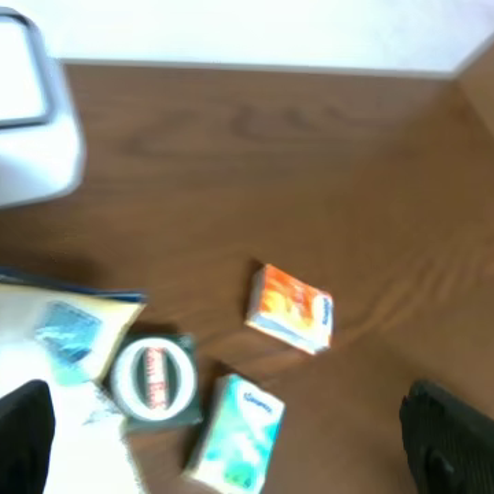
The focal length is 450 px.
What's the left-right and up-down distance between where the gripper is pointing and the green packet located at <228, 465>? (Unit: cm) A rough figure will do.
Go 0 centimeters to the right and 18 centimeters down.
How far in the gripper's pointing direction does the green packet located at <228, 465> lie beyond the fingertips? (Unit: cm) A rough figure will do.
13 centimeters along the approach axis.
